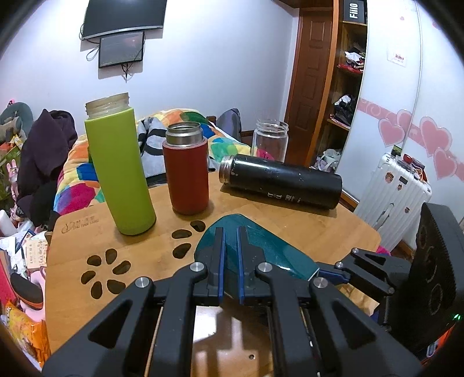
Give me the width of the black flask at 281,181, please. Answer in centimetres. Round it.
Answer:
6 cm
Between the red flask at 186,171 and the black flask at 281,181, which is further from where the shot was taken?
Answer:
The black flask
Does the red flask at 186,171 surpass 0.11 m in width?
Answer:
No
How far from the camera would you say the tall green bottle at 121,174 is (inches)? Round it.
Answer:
7 in
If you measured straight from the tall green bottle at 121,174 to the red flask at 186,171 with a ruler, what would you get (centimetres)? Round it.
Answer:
8 cm
